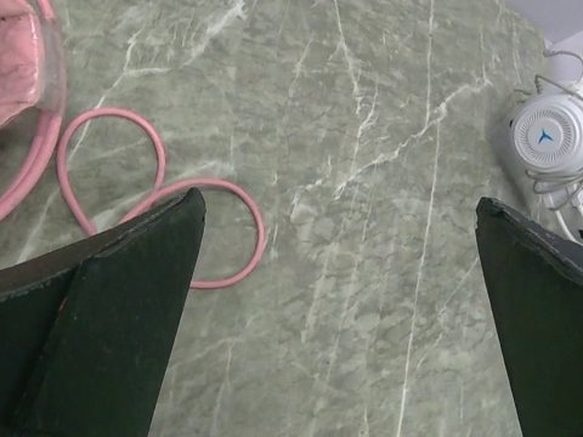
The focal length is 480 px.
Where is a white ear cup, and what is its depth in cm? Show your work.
Pixel: (558, 134)
Endpoints: (556, 95), (556, 174)
Apparent span = 174 - 95 = 79 px
Real span ≈ 8.7 cm
Distance from the camera = focal length * real span / apparent span = 480 * 8.7 / 79 = 52.9 cm
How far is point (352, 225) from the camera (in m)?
0.386
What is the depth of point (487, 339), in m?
0.468
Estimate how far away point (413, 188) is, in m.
0.458
